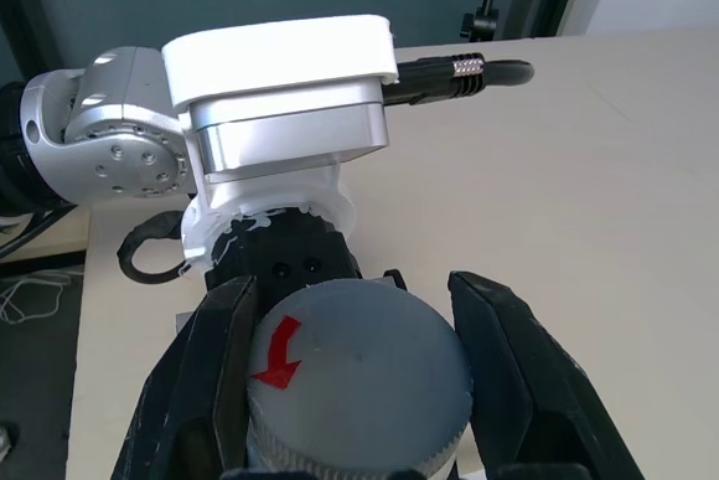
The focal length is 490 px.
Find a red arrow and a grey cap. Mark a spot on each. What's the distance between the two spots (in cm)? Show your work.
Red arrow: pixel (277, 351), depth ≈ 10.3 cm
Grey cap: pixel (360, 368), depth ≈ 10.1 cm
Offset in the image plane ≈ 1.8 cm
Depth offset = 10.3 - 10.1 = 0.2 cm
Total distance = sqrt(offset in the image plane^2 + depth offset^2) = sqrt(1.8^2 + 0.2^2) = 1.8 cm
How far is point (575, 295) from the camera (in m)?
0.40
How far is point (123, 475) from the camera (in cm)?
6.9
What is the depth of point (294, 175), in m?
0.16
